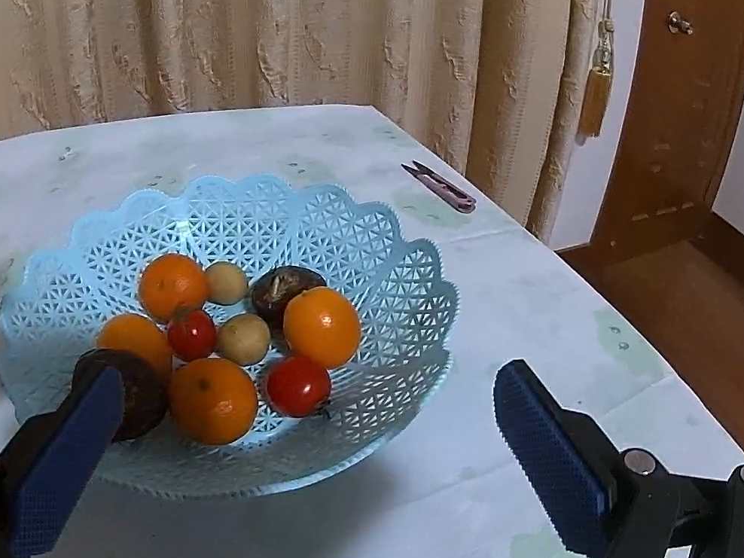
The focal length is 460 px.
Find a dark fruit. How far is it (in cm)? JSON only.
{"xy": [144, 387], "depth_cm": 17.2}
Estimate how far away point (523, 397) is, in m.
0.089
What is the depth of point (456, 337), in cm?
25.0
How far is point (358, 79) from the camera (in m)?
0.826
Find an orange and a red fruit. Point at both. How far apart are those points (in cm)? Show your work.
Orange: pixel (319, 319), depth ≈ 21.3 cm
Red fruit: pixel (294, 383), depth ≈ 19.5 cm
Offset across the image ≈ 2.8 cm
Depth offset = 21.3 - 19.5 = 1.8 cm
Distance = √(offset across the image² + depth offset²) = √(2.8² + 1.8²) = 3.3 cm
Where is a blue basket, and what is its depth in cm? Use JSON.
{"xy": [257, 224], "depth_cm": 29.4}
